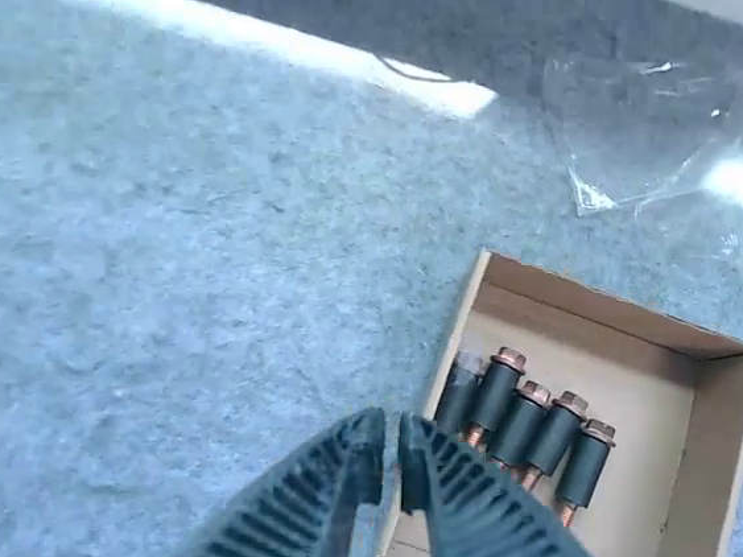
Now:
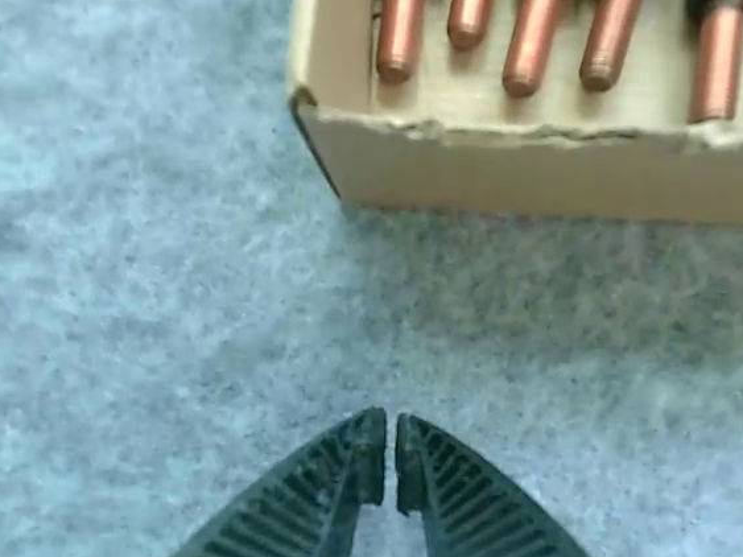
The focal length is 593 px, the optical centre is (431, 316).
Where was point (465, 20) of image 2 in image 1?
hidden
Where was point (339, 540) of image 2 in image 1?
on the gripper
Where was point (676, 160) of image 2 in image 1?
out of view
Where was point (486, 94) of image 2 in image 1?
hidden
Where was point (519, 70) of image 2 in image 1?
hidden
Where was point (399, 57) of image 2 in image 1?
hidden
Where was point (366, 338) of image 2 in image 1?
out of view
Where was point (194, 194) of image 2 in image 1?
hidden
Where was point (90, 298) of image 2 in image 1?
hidden
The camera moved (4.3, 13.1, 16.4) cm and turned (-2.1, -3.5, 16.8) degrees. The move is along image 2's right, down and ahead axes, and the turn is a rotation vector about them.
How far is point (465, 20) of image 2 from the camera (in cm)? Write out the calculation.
In image 1: hidden, so can't triangulate
Depth by eye ≈ 14.1 cm
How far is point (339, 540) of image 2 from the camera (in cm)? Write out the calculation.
In image 1: it moves with the camera, so can't triangulate
Depth by eye ≈ 9.9 cm
